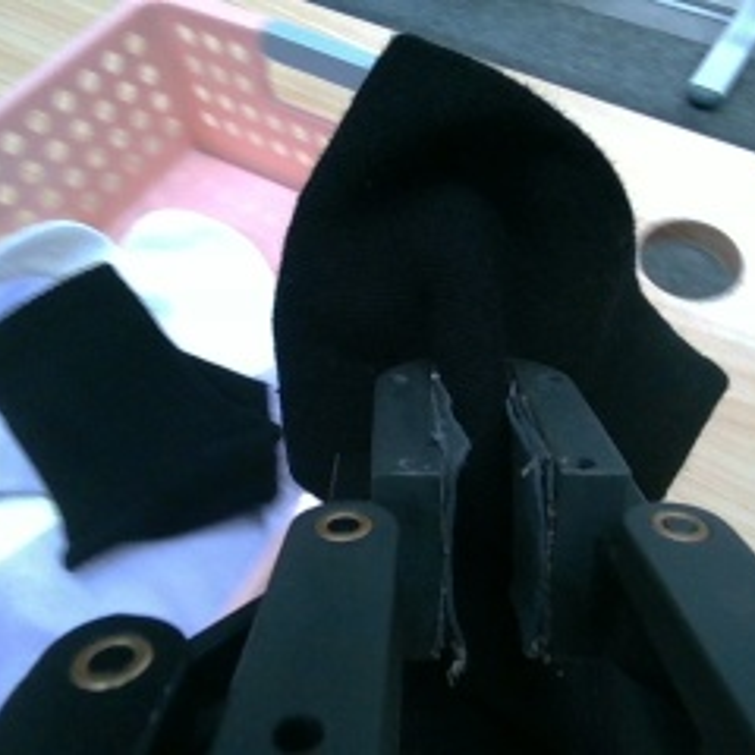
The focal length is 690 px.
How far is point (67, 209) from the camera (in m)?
0.317
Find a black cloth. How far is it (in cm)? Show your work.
Location: (146, 432)
Opposite edges: (31, 462), (215, 366)
Size in the image = sqrt((215 - 31)**2 + (462 - 366)**2) = 208 px
True size ~ 7.9 cm
Distance = focal length * true size / size in the image = 690 * 7.9 / 208 = 26.2 cm
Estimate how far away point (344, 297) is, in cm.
11.8
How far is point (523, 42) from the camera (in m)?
1.348
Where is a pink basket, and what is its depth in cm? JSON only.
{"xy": [152, 124], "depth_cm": 33.9}
